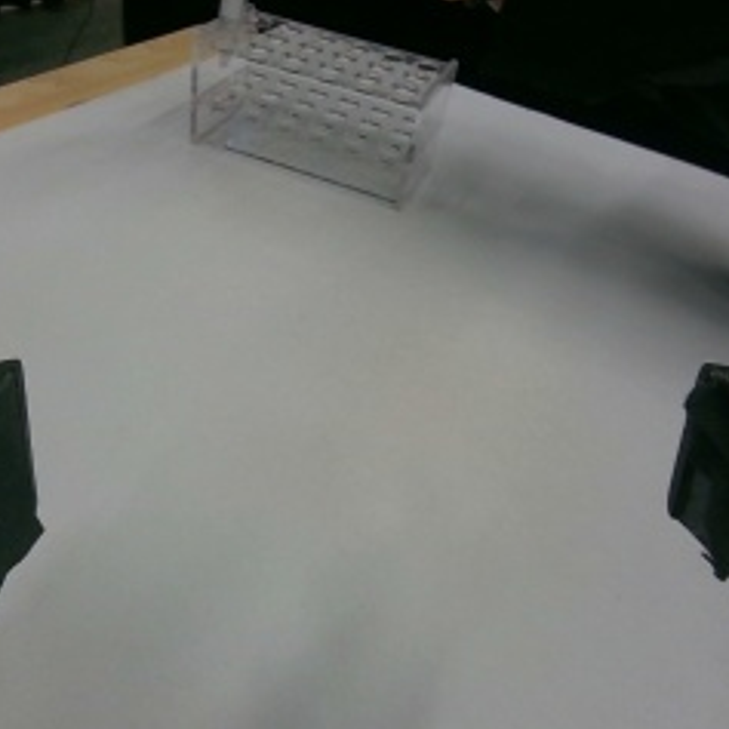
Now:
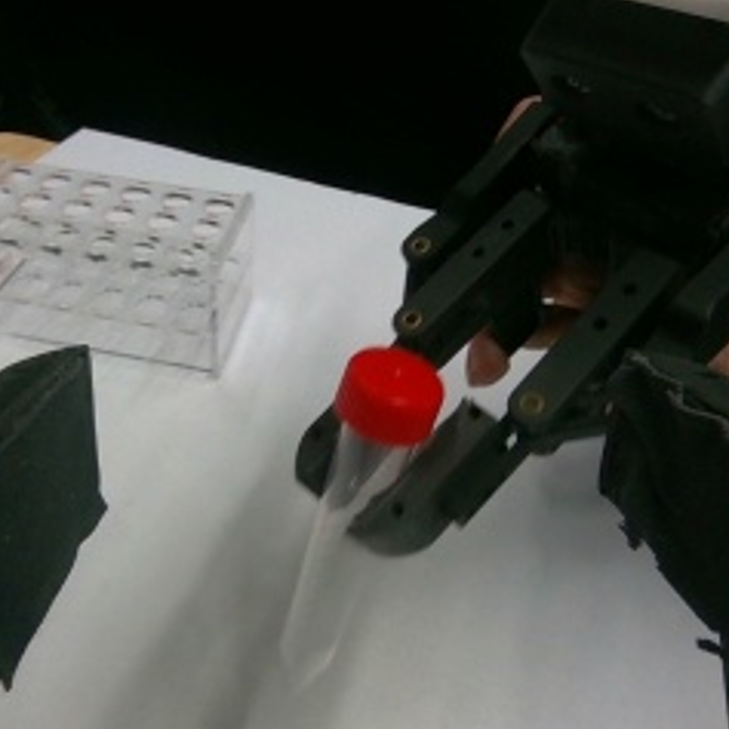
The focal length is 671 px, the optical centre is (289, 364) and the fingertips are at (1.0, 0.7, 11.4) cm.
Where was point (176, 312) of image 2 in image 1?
[379, 144]
